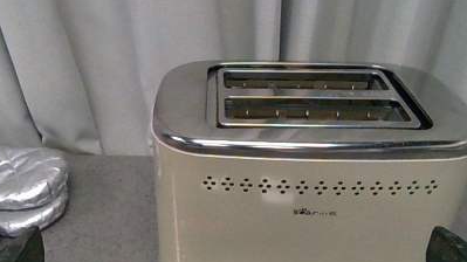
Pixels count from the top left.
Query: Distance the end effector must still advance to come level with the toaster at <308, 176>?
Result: 0.192 m ahead.
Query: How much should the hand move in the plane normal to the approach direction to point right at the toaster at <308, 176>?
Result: You'd move 0.076 m right and 0.119 m down.
